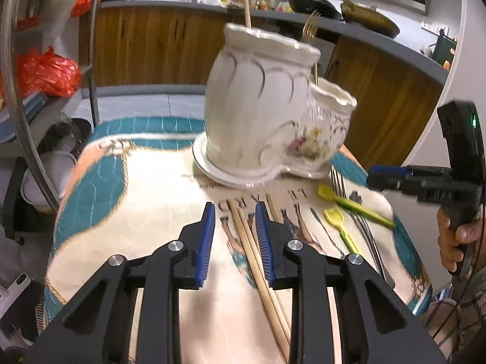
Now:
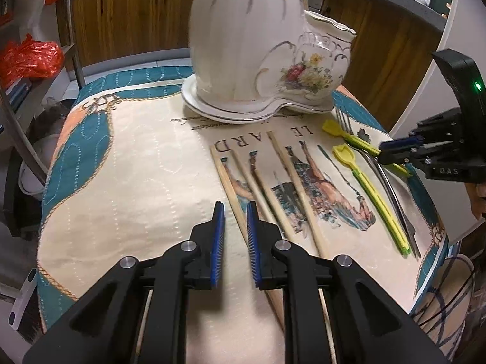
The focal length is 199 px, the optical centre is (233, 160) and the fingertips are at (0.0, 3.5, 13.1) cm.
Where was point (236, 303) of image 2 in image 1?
[226, 336]
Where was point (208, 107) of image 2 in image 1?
[215, 169]
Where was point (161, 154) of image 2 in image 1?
[170, 207]
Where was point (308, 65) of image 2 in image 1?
[308, 138]
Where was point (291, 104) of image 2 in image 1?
[290, 170]
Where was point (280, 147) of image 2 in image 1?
[275, 210]
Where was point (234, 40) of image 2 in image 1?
[245, 118]
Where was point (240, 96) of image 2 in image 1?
[245, 165]
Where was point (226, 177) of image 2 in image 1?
[225, 234]
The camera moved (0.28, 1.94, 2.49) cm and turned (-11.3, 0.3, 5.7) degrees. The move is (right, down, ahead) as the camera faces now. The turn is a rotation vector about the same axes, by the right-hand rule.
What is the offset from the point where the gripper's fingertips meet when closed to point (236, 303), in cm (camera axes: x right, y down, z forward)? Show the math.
In image 1: (226, 336)
Lens distortion: too large to triangulate
Depth ≈ 9.2 cm
Right of the camera ≈ 0.2 cm
Down from the camera ≈ 8.2 cm
From the fingertips = (right, down, depth) − fingertips = (0.2, 8.2, 9.2) − (0.0, 3.5, 13.1) = (0.2, 4.7, -3.9) cm
Between the fingers? no
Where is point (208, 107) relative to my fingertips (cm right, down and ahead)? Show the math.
In image 1: (215, 169)
Lens distortion: too large to triangulate
Depth ≈ 17.1 cm
Right of the camera ≈ -2.3 cm
Down from the camera ≈ -4.7 cm
From the fingertips = (right, down, depth) − fingertips = (-2.3, -4.7, 17.1) − (0.0, 3.5, 13.1) = (-2.3, -8.2, 4.0) cm
Between the fingers? no
